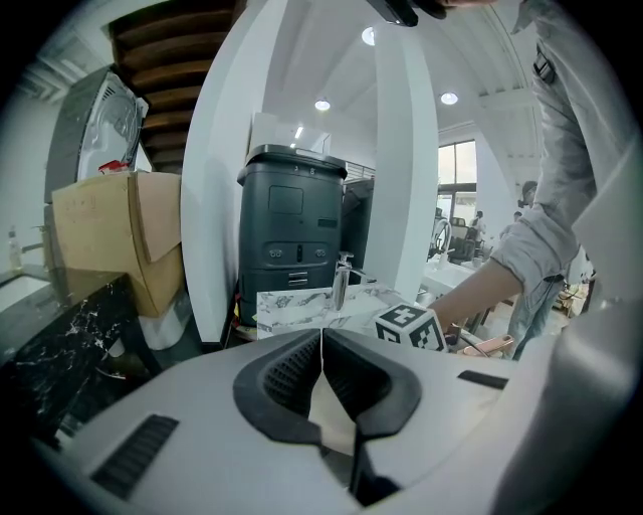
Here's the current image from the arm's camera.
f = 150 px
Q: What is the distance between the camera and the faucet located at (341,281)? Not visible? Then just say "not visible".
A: approx. 41.5 cm
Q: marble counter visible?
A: yes
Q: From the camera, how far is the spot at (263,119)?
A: approx. 134.4 cm
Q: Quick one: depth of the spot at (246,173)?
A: approx. 63.9 cm
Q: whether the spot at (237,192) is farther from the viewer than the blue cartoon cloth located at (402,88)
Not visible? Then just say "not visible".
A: not visible
